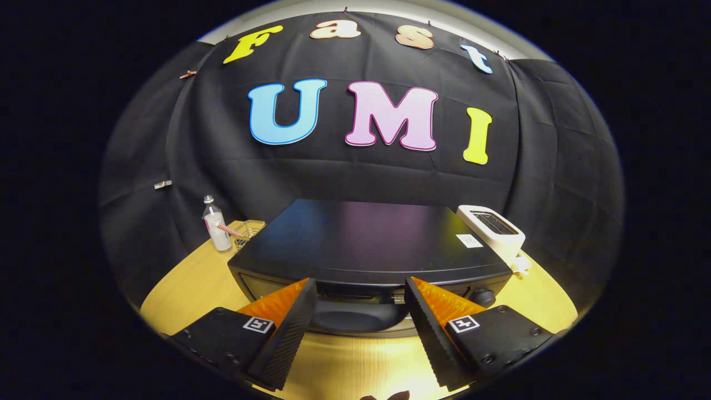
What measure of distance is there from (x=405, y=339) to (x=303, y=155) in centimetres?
68.5

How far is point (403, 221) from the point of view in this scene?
25.6cm

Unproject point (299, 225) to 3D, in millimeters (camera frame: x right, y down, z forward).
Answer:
(-82, 27, 231)

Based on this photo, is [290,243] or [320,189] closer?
[290,243]

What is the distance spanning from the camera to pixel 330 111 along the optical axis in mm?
570

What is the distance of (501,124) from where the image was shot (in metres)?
0.592

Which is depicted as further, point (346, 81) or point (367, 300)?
point (346, 81)

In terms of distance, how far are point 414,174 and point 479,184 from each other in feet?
1.098

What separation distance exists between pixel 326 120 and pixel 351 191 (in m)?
0.323

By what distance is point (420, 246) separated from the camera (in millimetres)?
194

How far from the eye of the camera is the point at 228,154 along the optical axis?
577 millimetres

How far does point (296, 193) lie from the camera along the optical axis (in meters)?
0.677

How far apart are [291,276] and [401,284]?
0.095 meters

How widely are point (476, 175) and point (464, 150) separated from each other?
14.1cm

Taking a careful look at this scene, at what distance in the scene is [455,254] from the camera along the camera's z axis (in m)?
0.177

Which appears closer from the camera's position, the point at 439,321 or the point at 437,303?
the point at 439,321

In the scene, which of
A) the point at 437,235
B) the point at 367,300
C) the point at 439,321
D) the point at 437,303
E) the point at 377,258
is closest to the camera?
the point at 439,321

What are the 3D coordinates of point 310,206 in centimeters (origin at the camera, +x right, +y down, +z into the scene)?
(-8.5, -0.2, 29.6)

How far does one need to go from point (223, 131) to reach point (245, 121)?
0.384 feet

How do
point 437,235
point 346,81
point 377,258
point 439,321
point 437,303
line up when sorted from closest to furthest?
point 439,321
point 437,303
point 377,258
point 437,235
point 346,81

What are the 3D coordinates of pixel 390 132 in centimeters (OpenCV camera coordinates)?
(10.9, -31.5, 61.0)

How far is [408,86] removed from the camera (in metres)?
0.539

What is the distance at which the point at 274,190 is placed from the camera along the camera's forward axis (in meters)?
0.664
